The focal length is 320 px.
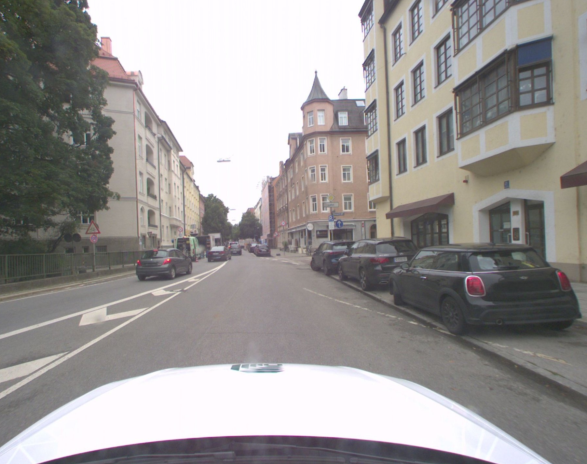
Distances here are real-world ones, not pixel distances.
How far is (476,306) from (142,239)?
33938 millimetres

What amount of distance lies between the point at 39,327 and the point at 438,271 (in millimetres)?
7635

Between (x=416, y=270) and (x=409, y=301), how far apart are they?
75cm

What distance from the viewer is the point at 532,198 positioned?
1108 centimetres

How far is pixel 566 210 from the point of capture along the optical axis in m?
10.1

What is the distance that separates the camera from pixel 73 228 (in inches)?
805

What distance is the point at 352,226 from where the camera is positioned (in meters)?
38.2

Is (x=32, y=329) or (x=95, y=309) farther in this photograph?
(x=95, y=309)

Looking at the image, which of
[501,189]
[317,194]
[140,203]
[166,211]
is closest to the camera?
[501,189]

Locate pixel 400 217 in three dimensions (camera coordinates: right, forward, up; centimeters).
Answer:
(604, 1945, 78)

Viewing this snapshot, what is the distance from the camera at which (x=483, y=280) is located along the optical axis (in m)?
5.24

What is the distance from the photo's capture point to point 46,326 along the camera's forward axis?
5.55 metres

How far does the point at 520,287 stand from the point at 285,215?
2133 inches

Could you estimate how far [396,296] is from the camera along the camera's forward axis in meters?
7.79

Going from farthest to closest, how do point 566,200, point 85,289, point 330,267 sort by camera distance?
point 330,267 → point 85,289 → point 566,200

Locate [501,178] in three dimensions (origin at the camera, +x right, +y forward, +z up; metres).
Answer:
(7.19, 12.28, 1.82)

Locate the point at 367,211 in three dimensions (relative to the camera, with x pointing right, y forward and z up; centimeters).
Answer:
(838, 3896, 230)

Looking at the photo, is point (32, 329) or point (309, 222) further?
point (309, 222)

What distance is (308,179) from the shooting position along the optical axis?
38332 millimetres

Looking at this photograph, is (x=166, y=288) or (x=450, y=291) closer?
(x=450, y=291)

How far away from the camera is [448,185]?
49.7 ft

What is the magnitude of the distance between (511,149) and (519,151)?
19cm

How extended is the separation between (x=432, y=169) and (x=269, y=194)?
59.8 metres
